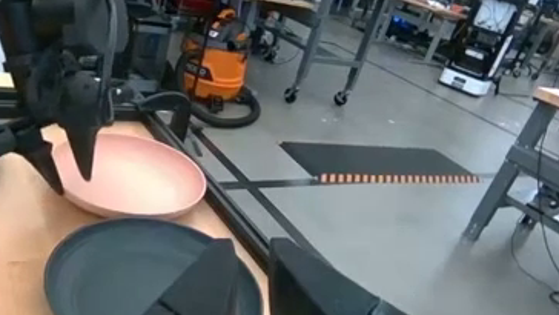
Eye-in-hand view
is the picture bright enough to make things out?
yes, it's evenly lit and bright enough to see things clearly, though it's a bit soft in the background.

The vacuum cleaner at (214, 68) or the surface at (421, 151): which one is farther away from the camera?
surface at (421, 151)

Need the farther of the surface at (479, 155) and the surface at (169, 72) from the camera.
surface at (479, 155)

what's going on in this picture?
black robot grippers are over a wooden table with a pink dish and a dark plate, in a workshop with a grey floor, workbenches and an orange vacuum.

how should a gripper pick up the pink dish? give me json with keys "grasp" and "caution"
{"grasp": "pinch the rim from above with one finger on each side of the edge", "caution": "lift slowly and keep it level so it doesn't slip or tip"}

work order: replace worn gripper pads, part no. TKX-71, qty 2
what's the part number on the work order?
the part number is TKX-71.

